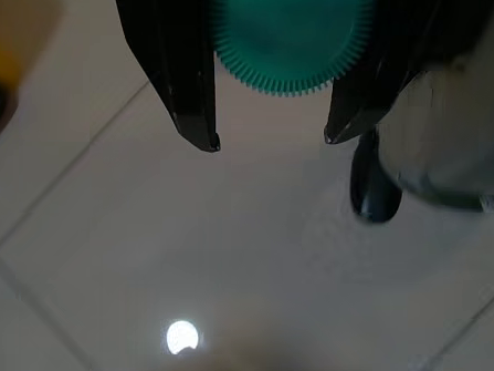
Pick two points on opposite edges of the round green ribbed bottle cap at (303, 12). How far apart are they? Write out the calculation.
Physical size ≈ 2.6 cm
Endpoints: (211, 12), (372, 12)
Size in pixels = 372 - 211 = 161 px
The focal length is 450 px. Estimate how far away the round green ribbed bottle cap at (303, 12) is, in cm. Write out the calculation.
Depth = focal length × physical size / size in pixels = 450 × 2.6 / 161 = 7.3 cm
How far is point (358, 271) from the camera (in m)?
0.559
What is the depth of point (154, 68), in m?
0.078
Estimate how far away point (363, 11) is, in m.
0.072
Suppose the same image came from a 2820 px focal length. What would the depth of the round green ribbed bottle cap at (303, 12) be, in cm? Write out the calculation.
Depth = focal length × physical size / size in pixels = 2820 × 2.6 / 161 = 45.5 cm
